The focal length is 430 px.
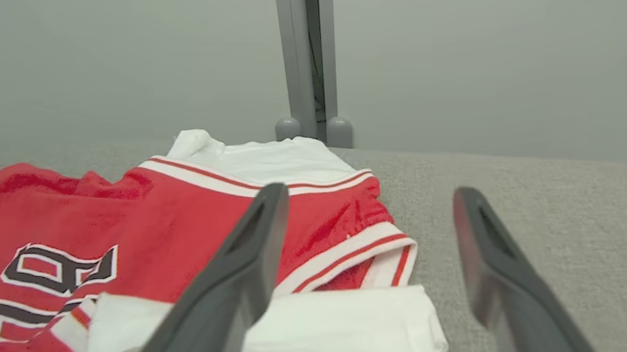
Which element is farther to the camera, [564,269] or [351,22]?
[351,22]

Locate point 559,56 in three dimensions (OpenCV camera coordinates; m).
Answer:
(0.312, -0.154, 0.508)

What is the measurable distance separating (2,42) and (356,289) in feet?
2.289

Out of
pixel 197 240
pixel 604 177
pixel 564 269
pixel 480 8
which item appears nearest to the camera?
pixel 564 269

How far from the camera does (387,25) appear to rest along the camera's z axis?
1.784ft

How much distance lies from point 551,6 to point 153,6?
50.2 centimetres

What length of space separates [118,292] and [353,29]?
0.450 m

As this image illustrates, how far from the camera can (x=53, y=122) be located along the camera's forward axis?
729 mm

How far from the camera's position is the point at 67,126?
729 mm

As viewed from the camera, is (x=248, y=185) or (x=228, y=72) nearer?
(x=248, y=185)

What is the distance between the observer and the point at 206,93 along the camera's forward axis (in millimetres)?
644

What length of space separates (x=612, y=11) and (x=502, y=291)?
55.3cm

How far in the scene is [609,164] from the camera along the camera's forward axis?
11.86 inches

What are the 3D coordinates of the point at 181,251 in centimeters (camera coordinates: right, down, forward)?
(-6.7, 3.9, 23.2)

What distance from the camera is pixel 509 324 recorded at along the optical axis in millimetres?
69

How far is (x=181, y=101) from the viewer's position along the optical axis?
2.161 ft

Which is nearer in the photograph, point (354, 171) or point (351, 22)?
point (354, 171)

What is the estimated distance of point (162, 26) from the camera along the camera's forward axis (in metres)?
0.601

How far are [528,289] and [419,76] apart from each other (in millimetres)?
534

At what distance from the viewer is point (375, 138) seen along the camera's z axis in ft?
2.097

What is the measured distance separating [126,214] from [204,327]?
0.202m

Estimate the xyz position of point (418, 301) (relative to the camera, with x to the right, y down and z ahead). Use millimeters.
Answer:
(45, 54, 180)

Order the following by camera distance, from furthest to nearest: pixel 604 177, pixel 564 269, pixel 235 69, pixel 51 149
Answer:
pixel 235 69, pixel 51 149, pixel 604 177, pixel 564 269
